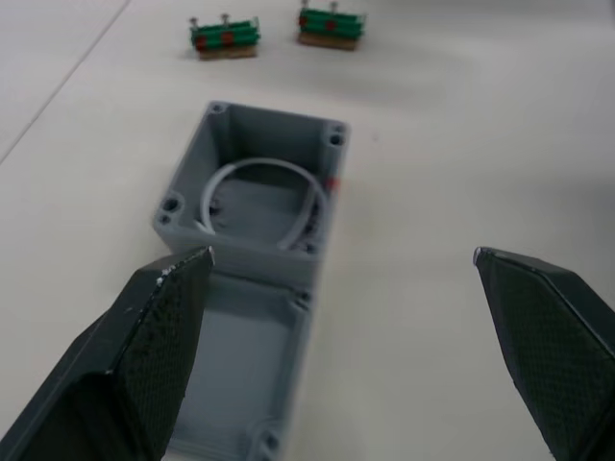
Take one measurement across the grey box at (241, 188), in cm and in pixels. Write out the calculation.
Real span ~ 7.6 cm
Edges: (176, 173), (333, 209)
Span in pixels = sqrt((333 - 176)**2 + (209 - 173)**2) = 161 px
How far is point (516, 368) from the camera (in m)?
0.082
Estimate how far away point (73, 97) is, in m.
0.262
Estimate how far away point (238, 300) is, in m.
0.184
